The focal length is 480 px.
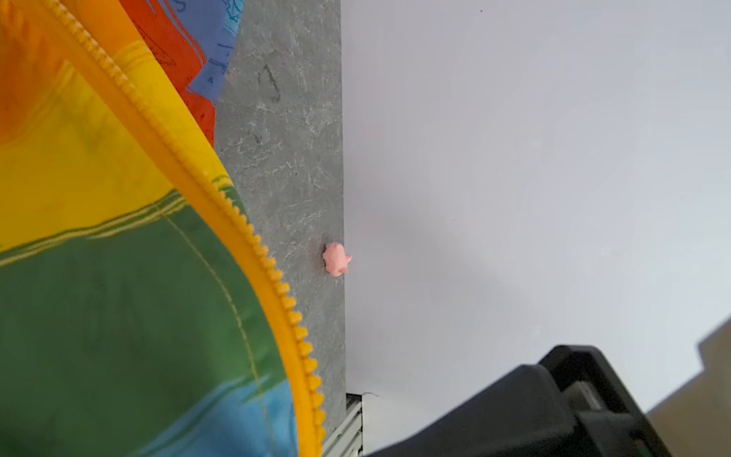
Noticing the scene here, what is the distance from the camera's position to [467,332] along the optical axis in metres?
0.738

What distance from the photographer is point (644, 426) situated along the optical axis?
0.123 meters

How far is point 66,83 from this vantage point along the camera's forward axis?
0.343 feet

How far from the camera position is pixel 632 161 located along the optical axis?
0.688 meters

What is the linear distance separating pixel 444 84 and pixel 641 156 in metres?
0.261

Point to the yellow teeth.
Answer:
(272, 279)

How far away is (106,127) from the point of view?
10.3 cm

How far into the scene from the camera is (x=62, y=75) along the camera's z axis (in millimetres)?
105

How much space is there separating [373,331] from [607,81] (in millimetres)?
445

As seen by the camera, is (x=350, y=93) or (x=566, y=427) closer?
(x=566, y=427)

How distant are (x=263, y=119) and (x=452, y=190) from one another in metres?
0.344

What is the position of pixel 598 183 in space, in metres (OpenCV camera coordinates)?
(0.294, -0.052, 0.696)

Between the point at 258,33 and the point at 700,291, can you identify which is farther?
the point at 700,291

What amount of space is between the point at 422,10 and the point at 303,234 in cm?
37.7

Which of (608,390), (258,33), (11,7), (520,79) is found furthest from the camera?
(520,79)

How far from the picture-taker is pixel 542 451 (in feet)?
0.400

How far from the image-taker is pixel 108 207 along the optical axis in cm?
9.6

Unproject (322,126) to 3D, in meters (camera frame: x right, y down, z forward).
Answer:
(-0.063, -0.126, 0.644)
